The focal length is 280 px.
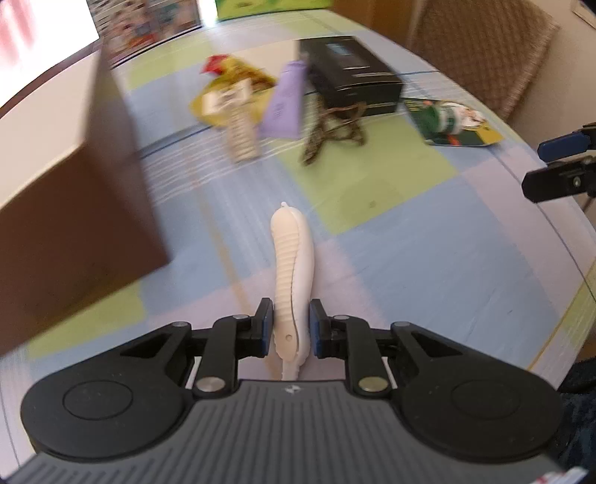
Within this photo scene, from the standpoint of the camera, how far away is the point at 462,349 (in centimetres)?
6.9

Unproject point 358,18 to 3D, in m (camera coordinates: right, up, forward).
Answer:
(0.205, 0.691, 0.659)

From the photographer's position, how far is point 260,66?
331 mm

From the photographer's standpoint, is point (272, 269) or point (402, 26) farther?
point (402, 26)

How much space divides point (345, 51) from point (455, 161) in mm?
174

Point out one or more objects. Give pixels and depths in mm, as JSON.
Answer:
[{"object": "white ribbed folding knife", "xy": [292, 261], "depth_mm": 163}]

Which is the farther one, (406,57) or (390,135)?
(406,57)

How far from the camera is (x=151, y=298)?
176 millimetres

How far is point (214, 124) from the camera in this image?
10.43 inches

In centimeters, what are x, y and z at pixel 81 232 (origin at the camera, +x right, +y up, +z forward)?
(-11.4, 0.2, 11.7)

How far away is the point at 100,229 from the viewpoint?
12.4cm

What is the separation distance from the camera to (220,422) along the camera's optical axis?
0.153 ft

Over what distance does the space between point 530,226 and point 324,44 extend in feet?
0.998

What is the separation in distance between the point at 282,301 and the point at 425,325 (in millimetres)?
97

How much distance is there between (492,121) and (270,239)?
0.335 m

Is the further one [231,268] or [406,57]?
[406,57]

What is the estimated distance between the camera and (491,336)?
15.3cm

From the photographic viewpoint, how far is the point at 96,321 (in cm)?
16.4
